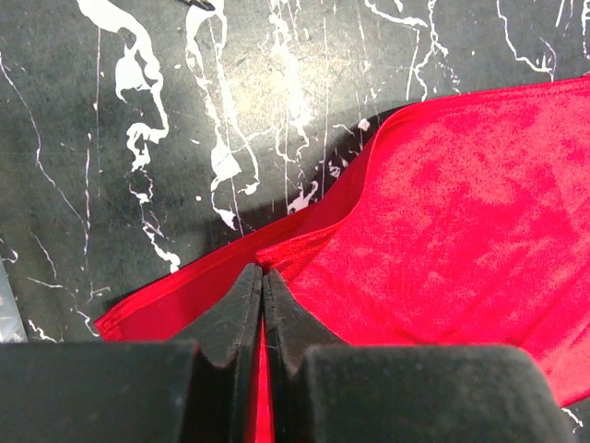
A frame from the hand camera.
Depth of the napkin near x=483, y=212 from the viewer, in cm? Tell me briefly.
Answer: 25.8 centimetres or so.
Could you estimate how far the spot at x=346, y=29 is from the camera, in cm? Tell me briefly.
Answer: Close to 20.8 centimetres.
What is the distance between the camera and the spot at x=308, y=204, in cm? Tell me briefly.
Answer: Close to 22.6 centimetres.
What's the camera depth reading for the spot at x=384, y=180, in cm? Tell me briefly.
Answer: I'd say 23.5 centimetres.
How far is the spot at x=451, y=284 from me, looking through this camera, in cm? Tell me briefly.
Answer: Close to 26.4 centimetres.
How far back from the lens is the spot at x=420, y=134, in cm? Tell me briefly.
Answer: 23.5 centimetres from the camera.
